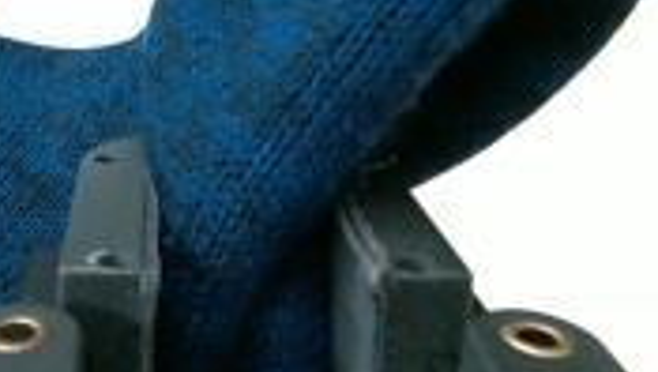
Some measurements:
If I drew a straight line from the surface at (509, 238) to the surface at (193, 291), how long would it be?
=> It comes to 25.6 cm.
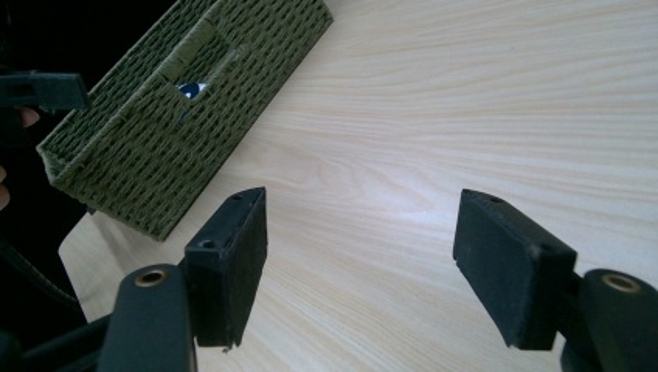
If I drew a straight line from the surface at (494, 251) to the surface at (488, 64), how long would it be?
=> It comes to 23.8 cm.
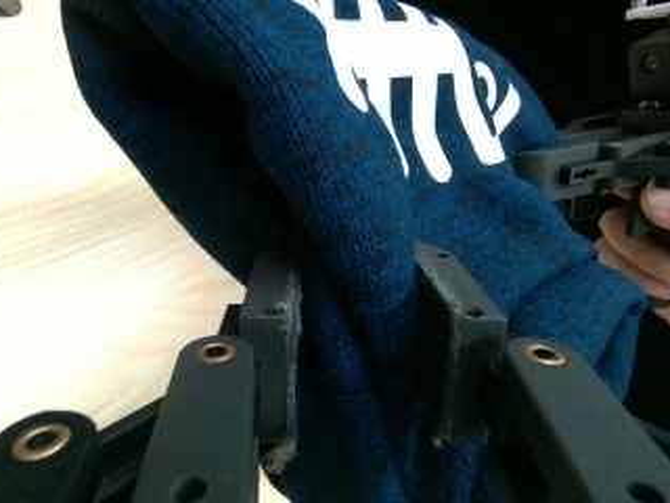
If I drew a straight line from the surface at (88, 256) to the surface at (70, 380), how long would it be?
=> It comes to 6.9 cm.
